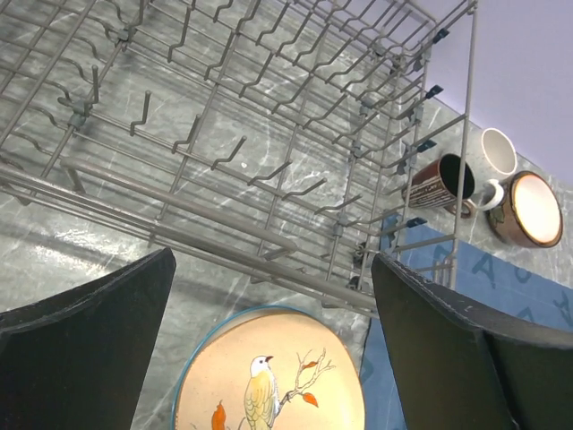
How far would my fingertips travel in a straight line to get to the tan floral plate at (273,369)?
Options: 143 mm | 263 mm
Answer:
263 mm
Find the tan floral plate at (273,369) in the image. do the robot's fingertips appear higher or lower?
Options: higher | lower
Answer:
higher
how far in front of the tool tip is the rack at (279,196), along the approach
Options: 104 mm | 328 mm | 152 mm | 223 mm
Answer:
223 mm
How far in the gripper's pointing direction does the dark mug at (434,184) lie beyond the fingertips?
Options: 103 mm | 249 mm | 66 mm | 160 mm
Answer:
249 mm
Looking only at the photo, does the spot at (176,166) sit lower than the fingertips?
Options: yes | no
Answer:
no
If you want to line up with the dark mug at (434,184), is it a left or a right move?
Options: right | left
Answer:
right
